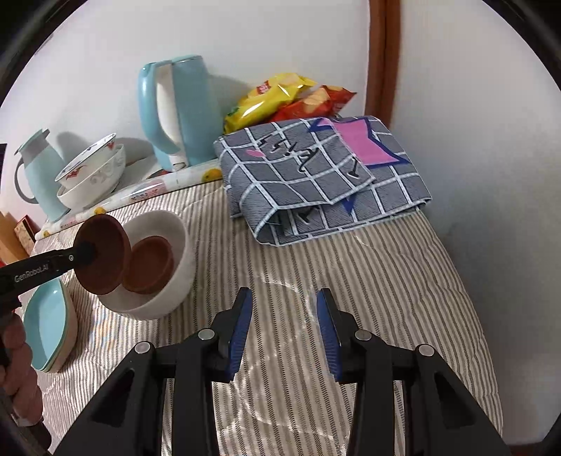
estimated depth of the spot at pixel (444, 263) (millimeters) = 217
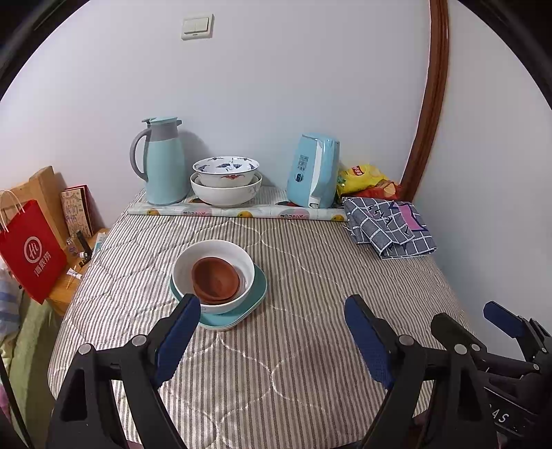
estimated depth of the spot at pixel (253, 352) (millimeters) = 279
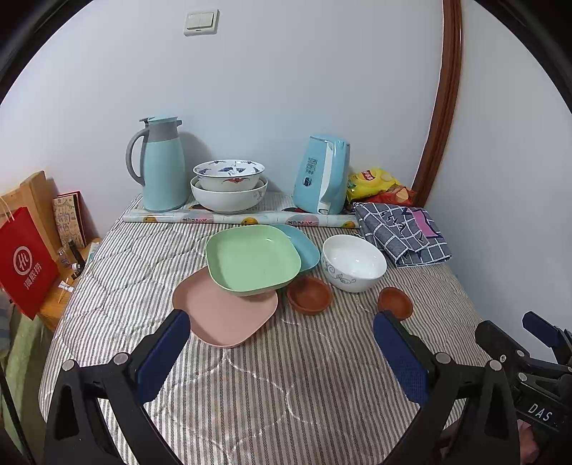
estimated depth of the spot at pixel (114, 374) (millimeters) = 52
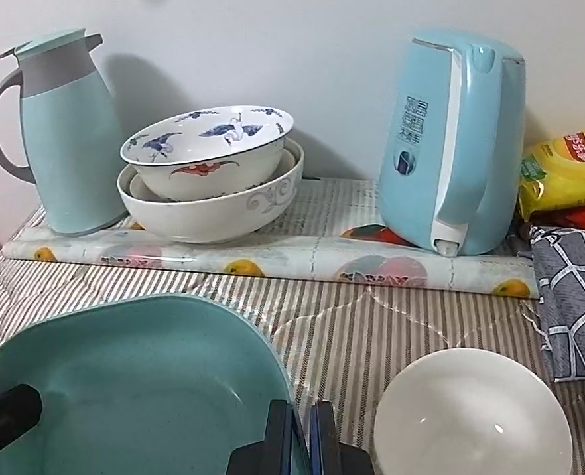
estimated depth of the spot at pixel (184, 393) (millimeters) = 143
